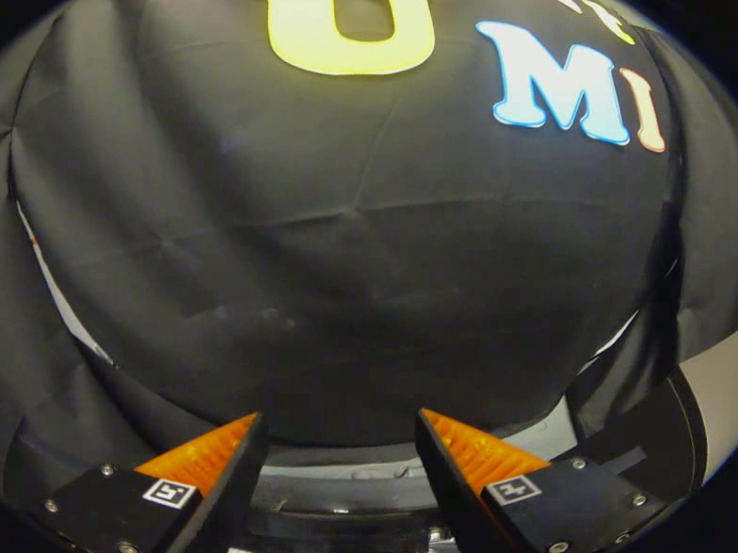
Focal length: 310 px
Report the depth value at the surface at <139, 210>. Give it in cm. Just the number.
=> 38.6
Tell me how far into the scene the surface at <427, 77> sits, measured from the camera. Give it in cm. Just the number.
=> 42.3
how far between the surface at <398, 134> and the surface at <427, 77>
Give it in cm. Just the number.
=> 14.5
For my depth test, please say which of the surface at <556, 115> and the surface at <207, 130> is the farther object.
=> surface at <556, 115>
If I'm looking through this camera, how far away is the surface at <290, 197>, in cm? Just the number.
=> 47.2
Give me the depth of the surface at <398, 134>. Give it in cm. Just the number.
=> 46.7
Need depth of the surface at <190, 366> from the camera. Give it in cm. Just the number.
=> 53.6
